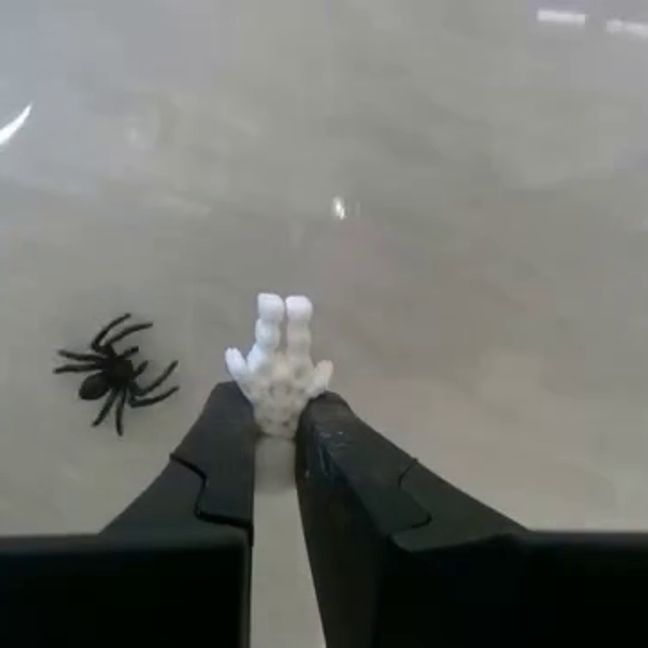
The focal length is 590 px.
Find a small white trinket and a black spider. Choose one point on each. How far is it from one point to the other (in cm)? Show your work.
Small white trinket: pixel (276, 366), depth ~ 10.4 cm
Black spider: pixel (114, 377), depth ~ 15.1 cm
Gap in the image plane ~ 3.9 cm
Depth gap = 15.1 - 10.4 = 4.7 cm
Total distance = sqrt(gap in the image plane**2 + depth gap**2) = sqrt(3.9**2 + 4.7**2) = 6.1 cm
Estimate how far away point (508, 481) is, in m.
0.131
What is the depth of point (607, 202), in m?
0.111
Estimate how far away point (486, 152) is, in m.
0.114
